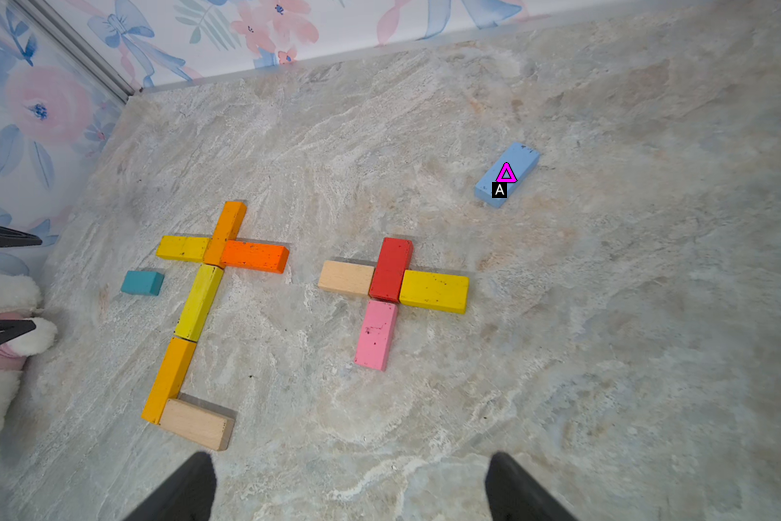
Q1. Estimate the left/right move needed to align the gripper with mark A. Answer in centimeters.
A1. 15.1 right

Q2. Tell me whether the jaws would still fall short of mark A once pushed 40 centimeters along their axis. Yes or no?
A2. no

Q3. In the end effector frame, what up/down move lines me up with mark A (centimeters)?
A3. 3.7 up

